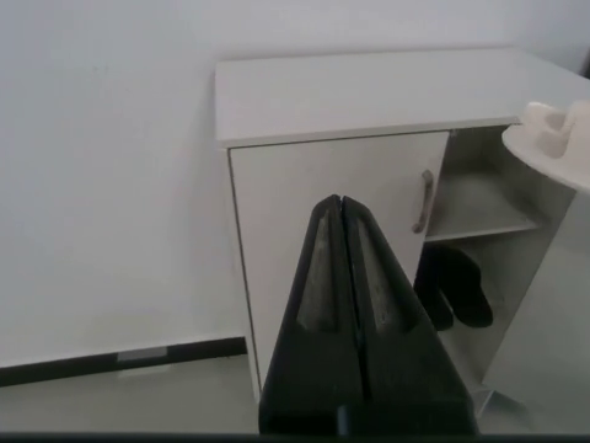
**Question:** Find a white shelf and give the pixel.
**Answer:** (476, 209)

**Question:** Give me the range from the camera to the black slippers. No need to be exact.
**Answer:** About 80 centimeters

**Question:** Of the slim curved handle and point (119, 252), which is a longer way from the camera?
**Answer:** Point (119, 252)

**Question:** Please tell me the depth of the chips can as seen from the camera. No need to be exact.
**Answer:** I'd need a view that shows the chips can, and this one doesn't.

